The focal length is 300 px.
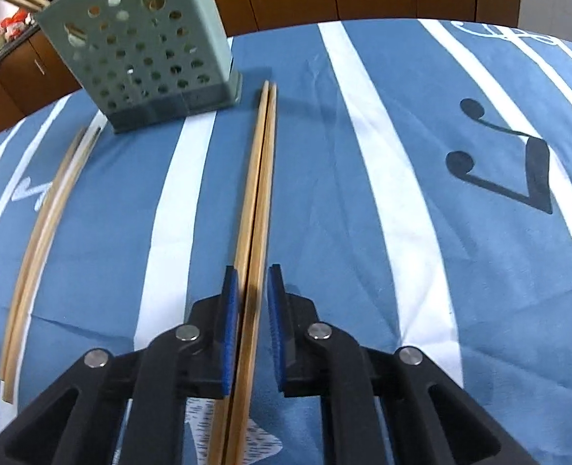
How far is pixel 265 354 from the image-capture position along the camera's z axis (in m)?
0.125

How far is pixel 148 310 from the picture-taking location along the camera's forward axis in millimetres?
142

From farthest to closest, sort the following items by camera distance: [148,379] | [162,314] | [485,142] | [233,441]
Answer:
[485,142], [162,314], [233,441], [148,379]

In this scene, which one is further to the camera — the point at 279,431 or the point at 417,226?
the point at 417,226

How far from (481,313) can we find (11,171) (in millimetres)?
479

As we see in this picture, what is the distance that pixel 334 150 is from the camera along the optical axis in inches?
7.02

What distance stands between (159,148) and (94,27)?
0.111 metres

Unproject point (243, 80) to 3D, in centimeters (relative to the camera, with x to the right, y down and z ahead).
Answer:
(-3.6, -13.5, 23.9)

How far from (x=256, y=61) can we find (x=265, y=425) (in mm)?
287

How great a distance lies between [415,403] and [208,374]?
51 mm

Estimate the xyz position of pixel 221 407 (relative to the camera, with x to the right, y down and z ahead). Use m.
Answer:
(-0.025, 0.077, 0.112)

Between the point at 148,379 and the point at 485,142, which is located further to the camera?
the point at 485,142

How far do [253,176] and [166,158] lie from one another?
7.9cm

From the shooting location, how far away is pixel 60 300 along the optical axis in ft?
0.499

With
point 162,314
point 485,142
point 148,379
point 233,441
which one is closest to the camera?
point 148,379

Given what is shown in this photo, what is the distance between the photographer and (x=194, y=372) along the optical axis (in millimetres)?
69

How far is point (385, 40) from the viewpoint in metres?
0.246

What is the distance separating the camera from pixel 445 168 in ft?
0.519

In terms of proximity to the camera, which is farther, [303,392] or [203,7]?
[203,7]

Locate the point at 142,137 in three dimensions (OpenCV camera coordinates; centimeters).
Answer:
(-12.1, -7.9, 22.2)

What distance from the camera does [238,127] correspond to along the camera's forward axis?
204 millimetres

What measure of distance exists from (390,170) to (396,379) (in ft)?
0.414

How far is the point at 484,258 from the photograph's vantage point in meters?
0.128
